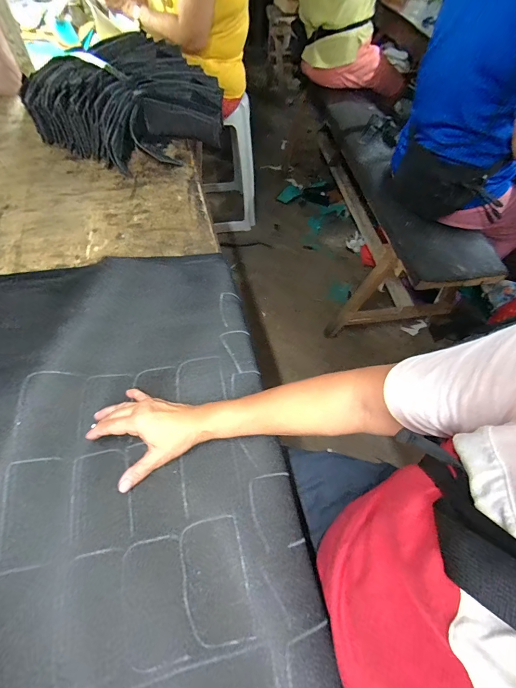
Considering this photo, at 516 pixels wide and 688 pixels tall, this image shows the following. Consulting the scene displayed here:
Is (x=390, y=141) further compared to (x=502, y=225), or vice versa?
(x=390, y=141)

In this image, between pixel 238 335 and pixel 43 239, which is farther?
pixel 43 239

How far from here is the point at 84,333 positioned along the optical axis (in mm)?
466

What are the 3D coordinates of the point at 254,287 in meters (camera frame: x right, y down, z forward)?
(-0.018, -0.277, 1.596)

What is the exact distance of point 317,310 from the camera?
1.551 metres

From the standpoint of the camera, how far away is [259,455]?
0.410m

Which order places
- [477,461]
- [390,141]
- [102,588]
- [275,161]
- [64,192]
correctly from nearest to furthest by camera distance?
[477,461], [102,588], [64,192], [390,141], [275,161]

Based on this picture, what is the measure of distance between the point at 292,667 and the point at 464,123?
1075 millimetres

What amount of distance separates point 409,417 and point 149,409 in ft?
0.924

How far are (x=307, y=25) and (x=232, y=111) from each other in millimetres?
581

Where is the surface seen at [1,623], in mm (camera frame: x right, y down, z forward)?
(-242, 263, 304)

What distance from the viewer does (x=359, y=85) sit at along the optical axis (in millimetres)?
1457

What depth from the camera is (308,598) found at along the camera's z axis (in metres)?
0.329

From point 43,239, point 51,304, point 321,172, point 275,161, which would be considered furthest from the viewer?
point 275,161

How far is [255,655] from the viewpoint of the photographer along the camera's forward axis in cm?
29.9

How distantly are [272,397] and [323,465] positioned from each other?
190 mm

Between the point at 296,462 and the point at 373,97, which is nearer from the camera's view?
the point at 296,462

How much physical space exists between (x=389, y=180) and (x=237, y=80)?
0.672 m

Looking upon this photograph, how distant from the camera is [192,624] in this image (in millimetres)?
318

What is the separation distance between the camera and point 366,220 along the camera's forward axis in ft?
4.796

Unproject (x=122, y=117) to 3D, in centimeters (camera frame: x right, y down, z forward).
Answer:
(-28.1, -47.1, 67.1)

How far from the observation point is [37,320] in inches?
19.28

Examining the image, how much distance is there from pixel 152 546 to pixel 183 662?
0.339 ft
